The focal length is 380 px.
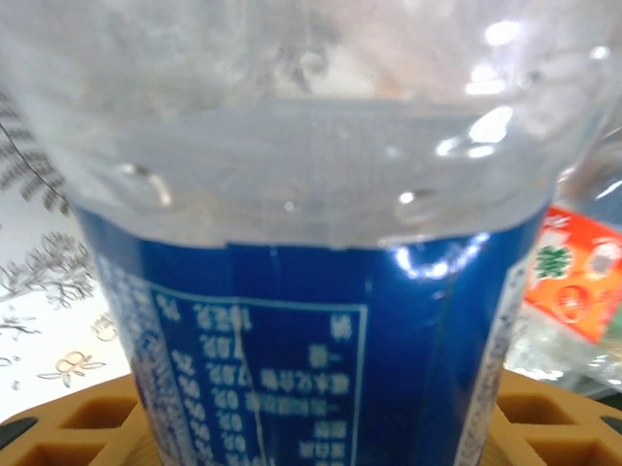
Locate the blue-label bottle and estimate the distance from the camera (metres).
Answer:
(321, 320), 0.033 metres

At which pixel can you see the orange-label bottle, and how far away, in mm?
[573, 282], 149 mm

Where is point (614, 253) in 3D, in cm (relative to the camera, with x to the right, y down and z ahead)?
(12.0, 0.8, 14.7)

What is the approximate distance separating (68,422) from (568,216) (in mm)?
177

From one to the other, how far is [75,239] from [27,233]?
0.013 meters

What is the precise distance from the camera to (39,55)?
0.245 feet

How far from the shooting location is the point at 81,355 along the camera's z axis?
0.431 feet

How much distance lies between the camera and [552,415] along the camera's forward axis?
6.7 cm

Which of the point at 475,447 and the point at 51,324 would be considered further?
the point at 51,324

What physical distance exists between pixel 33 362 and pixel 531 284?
0.609ft

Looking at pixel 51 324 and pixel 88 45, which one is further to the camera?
pixel 51 324

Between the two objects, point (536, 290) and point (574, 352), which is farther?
point (574, 352)

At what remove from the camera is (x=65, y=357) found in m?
0.129

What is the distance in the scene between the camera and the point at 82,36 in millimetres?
75

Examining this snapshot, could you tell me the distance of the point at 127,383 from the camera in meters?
0.077

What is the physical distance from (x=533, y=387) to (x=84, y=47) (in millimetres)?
110

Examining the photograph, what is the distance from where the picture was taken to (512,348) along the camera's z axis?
231 mm

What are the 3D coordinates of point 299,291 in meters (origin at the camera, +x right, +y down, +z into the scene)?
(-0.001, 0.005, 0.033)

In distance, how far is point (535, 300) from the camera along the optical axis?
0.152 meters
